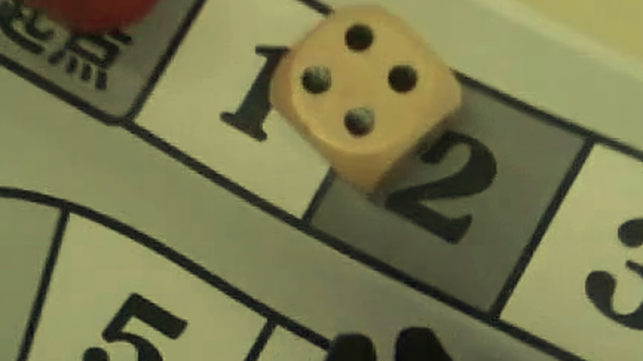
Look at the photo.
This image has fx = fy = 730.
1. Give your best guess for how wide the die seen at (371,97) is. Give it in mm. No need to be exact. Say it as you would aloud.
Twenty-nine millimetres.
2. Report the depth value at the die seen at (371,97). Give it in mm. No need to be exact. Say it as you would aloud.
One hundred thirty-six millimetres.
